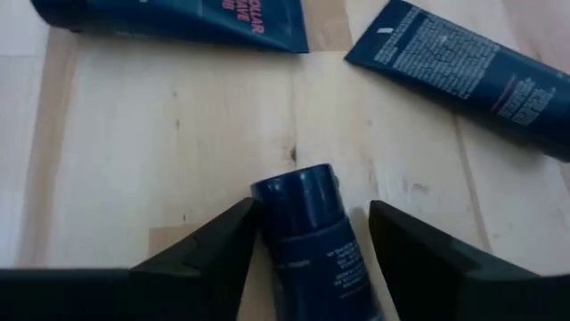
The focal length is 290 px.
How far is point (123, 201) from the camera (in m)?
0.10
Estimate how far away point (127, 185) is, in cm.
10.1
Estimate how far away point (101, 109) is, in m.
0.11
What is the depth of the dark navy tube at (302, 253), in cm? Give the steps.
True size ≈ 2.5 cm
Opposite edges: (273, 261), (355, 240)
Size in pixels = √((355 - 273)² + (261 - 240)²) = 85 px
Depth = focal length × true size / size in pixels = 290 × 2.5 / 85 = 8.5 cm
